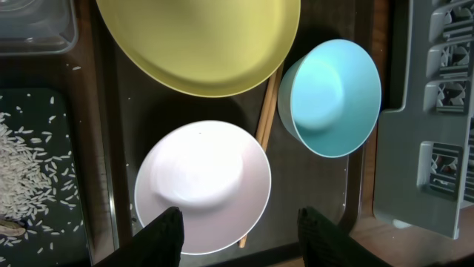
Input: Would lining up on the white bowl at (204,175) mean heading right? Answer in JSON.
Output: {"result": false}
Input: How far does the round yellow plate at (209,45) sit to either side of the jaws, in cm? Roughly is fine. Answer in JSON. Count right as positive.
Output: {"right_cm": -3}
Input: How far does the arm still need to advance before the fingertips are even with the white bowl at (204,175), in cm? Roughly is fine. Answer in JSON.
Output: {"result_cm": 13}
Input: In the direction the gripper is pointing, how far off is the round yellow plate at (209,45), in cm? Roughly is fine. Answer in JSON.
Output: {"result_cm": 18}
